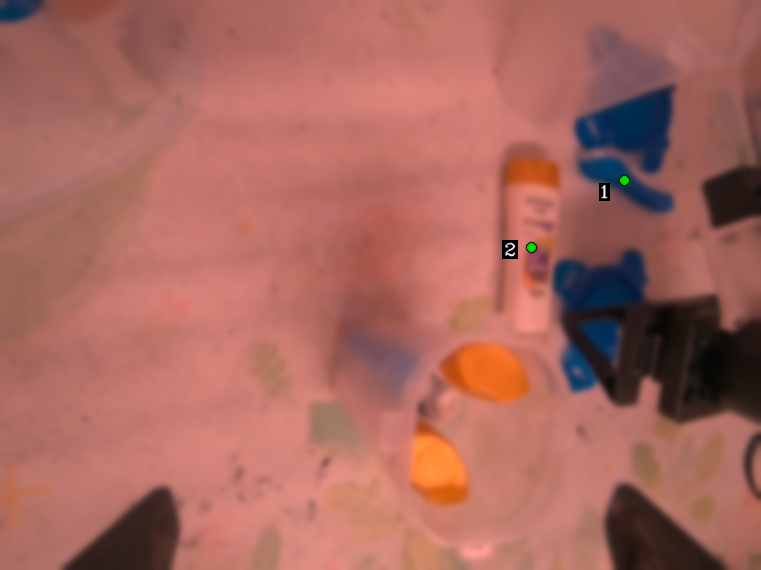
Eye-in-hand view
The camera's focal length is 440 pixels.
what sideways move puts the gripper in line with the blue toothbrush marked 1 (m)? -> Right 0.191 m.
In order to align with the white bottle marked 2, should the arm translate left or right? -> Right.
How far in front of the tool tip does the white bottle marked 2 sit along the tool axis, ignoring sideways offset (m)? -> Around 0.226 m.
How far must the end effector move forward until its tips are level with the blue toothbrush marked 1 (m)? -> Around 0.296 m.
